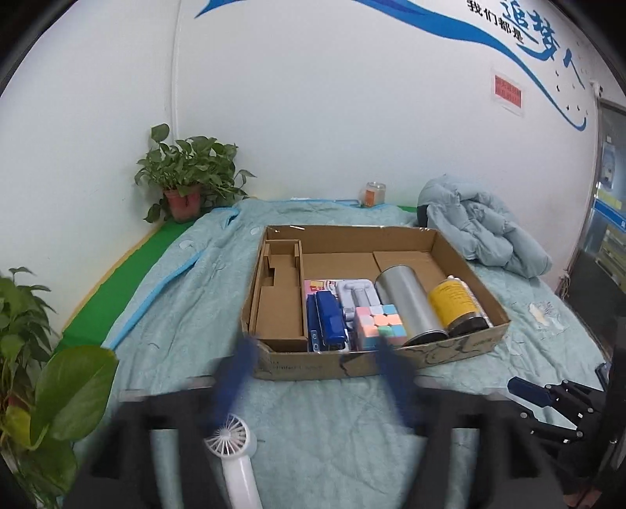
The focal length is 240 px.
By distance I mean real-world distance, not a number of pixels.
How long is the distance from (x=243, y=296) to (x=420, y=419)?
1.685ft

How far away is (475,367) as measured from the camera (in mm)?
368

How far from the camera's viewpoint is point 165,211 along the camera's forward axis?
0.989m

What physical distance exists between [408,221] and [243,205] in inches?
27.42

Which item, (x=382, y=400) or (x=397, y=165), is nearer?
(x=382, y=400)

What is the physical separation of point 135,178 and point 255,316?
0.850 meters

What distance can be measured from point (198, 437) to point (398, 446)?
1.101 feet

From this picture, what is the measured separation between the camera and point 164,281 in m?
0.505

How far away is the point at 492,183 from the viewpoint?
1.144 m

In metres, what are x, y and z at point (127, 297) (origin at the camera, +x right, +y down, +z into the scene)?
(-0.556, 0.078, 0.564)

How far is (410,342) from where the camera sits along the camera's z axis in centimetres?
34.4

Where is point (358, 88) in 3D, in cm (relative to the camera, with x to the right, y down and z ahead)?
(21.3, -86.4, 89.0)

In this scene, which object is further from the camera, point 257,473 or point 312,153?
point 312,153

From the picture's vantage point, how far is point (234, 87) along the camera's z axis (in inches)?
33.63

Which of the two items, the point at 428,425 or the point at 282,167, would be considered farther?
the point at 282,167

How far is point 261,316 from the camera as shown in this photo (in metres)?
0.416

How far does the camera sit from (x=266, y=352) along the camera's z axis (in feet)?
1.061
